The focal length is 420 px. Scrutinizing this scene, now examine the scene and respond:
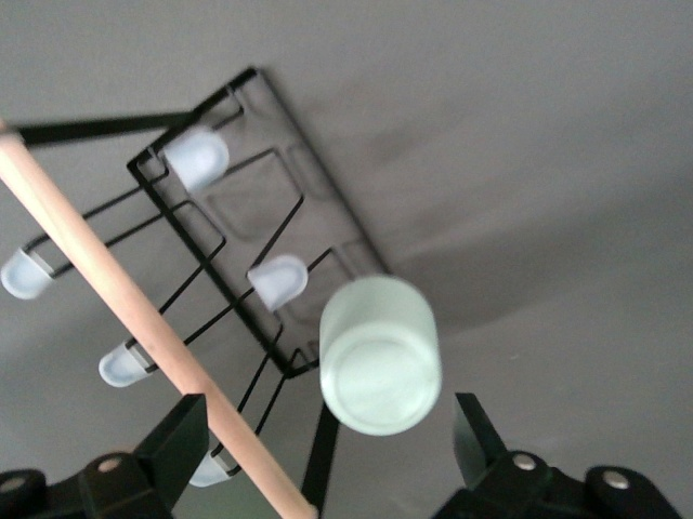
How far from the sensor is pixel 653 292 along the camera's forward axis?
0.336 meters

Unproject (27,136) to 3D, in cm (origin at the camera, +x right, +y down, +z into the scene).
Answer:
(-13.0, -5.0, 16.8)

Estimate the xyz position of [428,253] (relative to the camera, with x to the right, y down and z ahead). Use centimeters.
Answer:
(6.4, -0.6, 34.0)

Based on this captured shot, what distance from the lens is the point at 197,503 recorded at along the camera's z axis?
459mm

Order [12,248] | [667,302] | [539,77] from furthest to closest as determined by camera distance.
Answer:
[12,248]
[667,302]
[539,77]

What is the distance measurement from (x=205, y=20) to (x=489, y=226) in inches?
10.18

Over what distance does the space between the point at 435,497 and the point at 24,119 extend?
1.665 feet

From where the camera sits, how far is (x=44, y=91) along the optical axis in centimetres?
32.0

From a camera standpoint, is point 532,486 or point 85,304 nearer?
point 532,486

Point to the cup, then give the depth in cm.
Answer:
[379, 350], 18.9 cm

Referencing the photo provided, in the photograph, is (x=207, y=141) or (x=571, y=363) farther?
(x=571, y=363)

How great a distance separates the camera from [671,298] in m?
0.336

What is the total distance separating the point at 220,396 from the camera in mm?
196

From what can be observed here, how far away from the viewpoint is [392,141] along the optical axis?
1.023ft

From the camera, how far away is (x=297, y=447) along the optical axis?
1.380 ft

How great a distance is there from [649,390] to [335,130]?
1.157 feet

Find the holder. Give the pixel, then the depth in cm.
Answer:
(272,142), 31.9 cm

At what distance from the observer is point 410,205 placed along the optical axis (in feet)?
1.075

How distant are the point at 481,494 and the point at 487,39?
0.288 m
